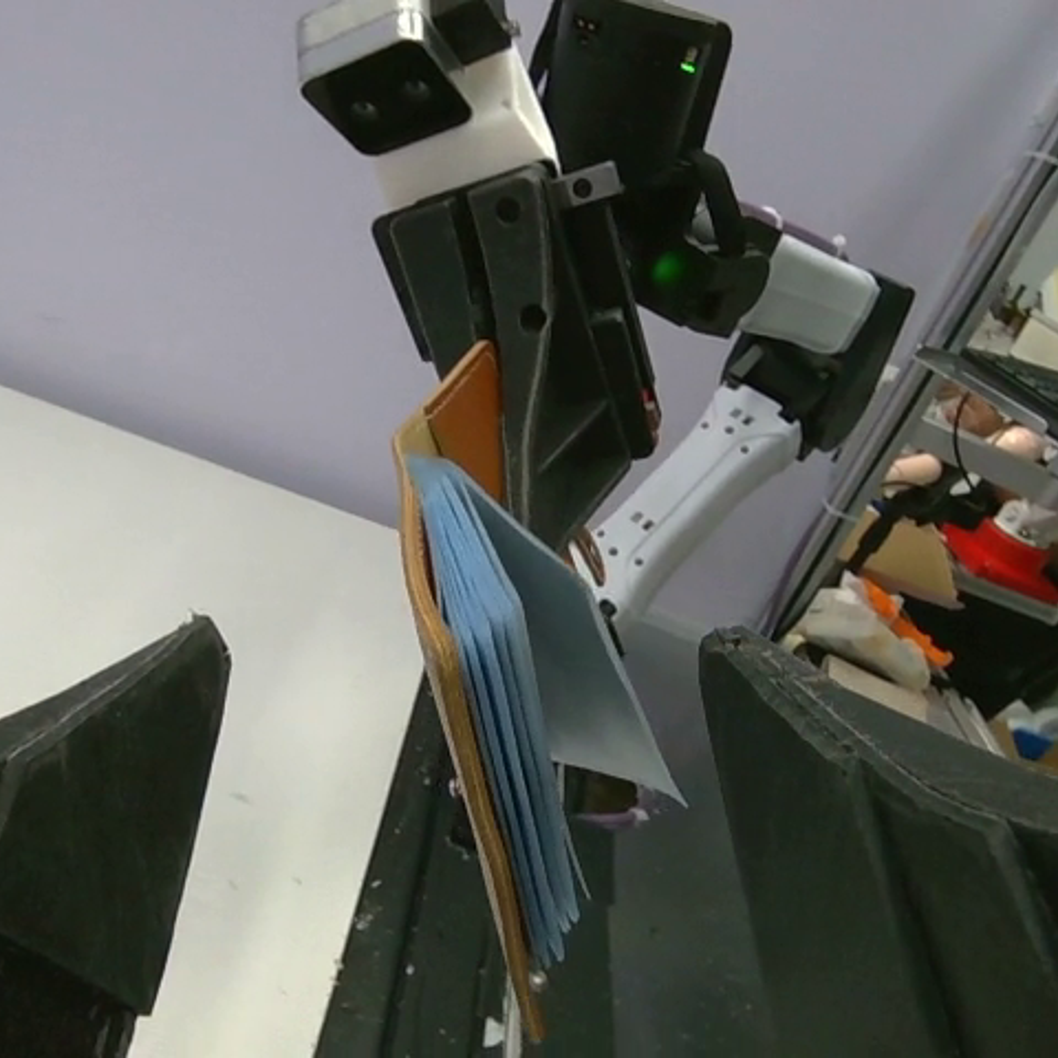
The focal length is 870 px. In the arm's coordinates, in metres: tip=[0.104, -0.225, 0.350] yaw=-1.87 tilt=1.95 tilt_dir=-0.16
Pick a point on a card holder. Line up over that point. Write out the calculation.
Card holder: pixel (450, 662)
Going straight down, the gripper lands at: (462, 648)
Error right in the picture ≈ -0.001 m
Error up in the picture ≈ 0.001 m
Picture right, in the arm's axes = (cos(yaw), sin(yaw)) = (cos(-1.87), sin(-1.87)) = (-0.295, -0.956)
Picture up, in the arm's axes = (-sin(yaw), cos(yaw)) = (0.956, -0.295)
Move = error right * picture right + error up * picture up = -0.001 * (-0.295, -0.956) + 0.001 * (0.956, -0.295) = (0.001, 0.001) m
Target = tip + move = (0.104, -0.225) + (0.001, 0.001) = (0.105, -0.224) m
Length of the move = sqrt(0.001^2 + 0.001^2) = 0.001 m
Lined up to begin with (within 0.02 m)? 0.001 < 0.02, so yes
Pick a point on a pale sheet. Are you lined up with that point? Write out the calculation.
Pale sheet: pixel (587, 673)
Going straight down, the gripper lands at: (462, 648)
Error right in the picture ≈ 0.035 m
Error up in the picture ≈ 0.036 m (as if seen from straight overhead; perspective puts the point's pixel below the landing spot)
Picture right, in the arm's axes = (cos(yaw), sin(yaw)) = (cos(-1.87), sin(-1.87)) = (-0.295, -0.956)
Picture up, in the arm's axes = (-sin(yaw), cos(yaw)) = (0.956, -0.295)
Move = error right * picture right + error up * picture up = 0.035 * (-0.295, -0.956) + 0.036 * (0.956, -0.295) = (0.024, -0.044) m
Target = tip + move = (0.104, -0.225) + (0.024, -0.044) = (0.128, -0.269) m
Length of the move = sqrt(0.024^2 + (-0.044)^2) = 0.050 m
Lined up (within 0.02 m)? 0.050 >= 0.02, so no
